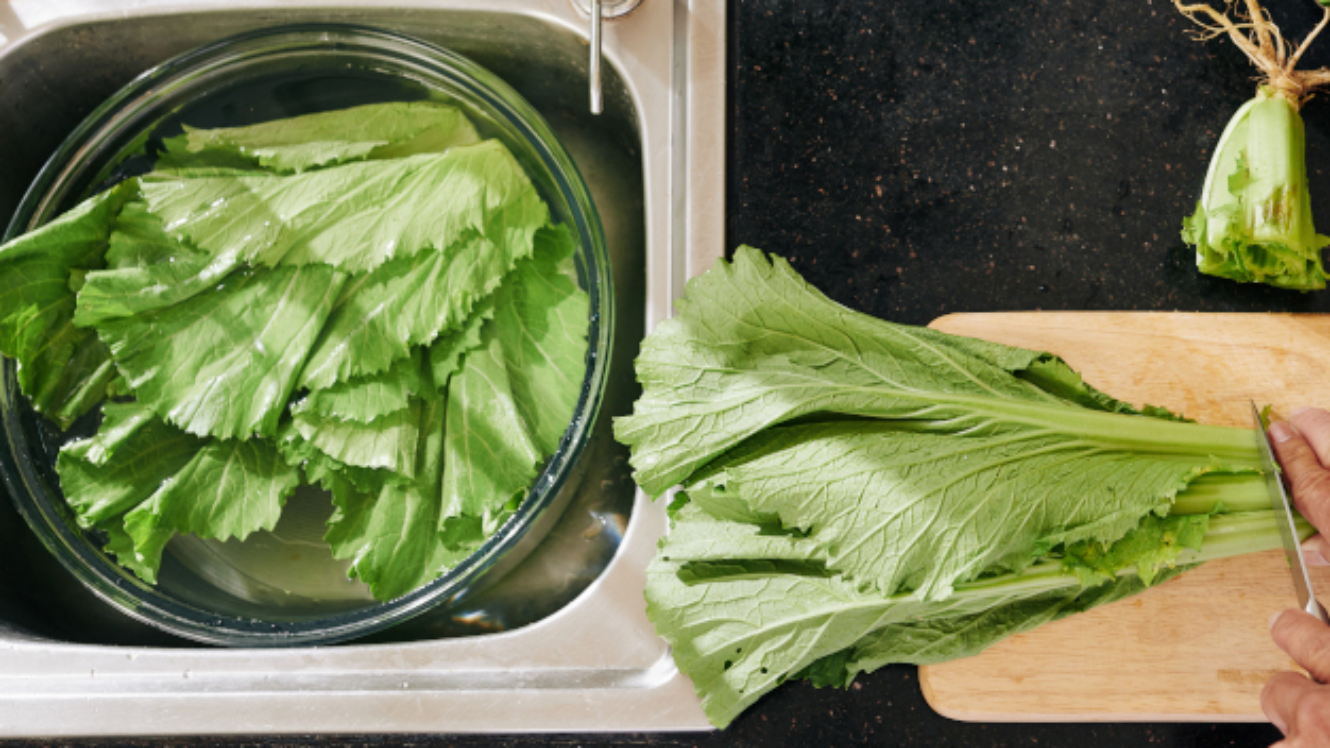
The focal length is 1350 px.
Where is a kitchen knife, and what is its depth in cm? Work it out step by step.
Position in the image: (1286, 523)
Endpoints: (1252, 402), (1322, 621)
Apparent span = sqrt((1322 - 1252)**2 + (621 - 402)**2) = 230 px
Actual span ~ 12.2 cm
Depth = focal length * actual span / apparent span = 1350 * 12.2 / 230 = 71.6 cm
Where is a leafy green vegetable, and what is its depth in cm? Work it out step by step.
Position in the image: (897, 489)
Endpoints: (636, 470), (1273, 515)
Apparent span = sqrt((1273 - 636)**2 + (515 - 470)**2) = 639 px
Actual span ~ 32.2 cm
Depth = focal length * actual span / apparent span = 1350 * 32.2 / 639 = 68.0 cm
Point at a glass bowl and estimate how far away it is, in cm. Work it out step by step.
Position in the image: (294, 549)
Endpoints: (213, 642), (357, 26)
Apparent span = sqrt((357 - 213)**2 + (642 - 26)**2) = 633 px
Actual span ~ 38.7 cm
Depth = focal length * actual span / apparent span = 1350 * 38.7 / 633 = 82.5 cm
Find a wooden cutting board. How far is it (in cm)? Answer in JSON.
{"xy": [1233, 593], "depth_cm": 73.4}
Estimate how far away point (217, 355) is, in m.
0.75
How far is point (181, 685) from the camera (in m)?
0.73
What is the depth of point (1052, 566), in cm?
69.4
